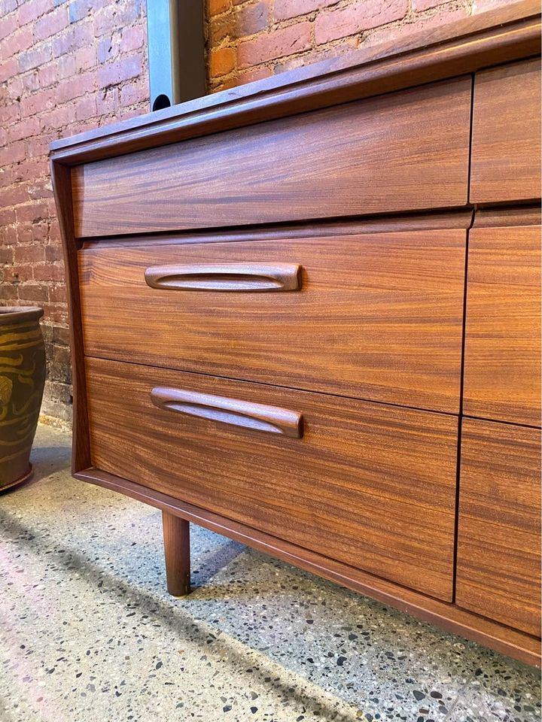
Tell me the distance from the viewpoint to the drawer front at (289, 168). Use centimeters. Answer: 96.6 cm
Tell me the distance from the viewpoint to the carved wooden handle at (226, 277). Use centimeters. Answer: 104.6 cm
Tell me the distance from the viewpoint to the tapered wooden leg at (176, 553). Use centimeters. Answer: 127.4 cm
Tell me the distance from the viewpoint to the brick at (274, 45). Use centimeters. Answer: 156.3 cm
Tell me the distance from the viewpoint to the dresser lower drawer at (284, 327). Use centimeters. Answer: 99.4 cm
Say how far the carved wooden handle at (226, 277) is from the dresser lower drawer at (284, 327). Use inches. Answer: 4.7 in
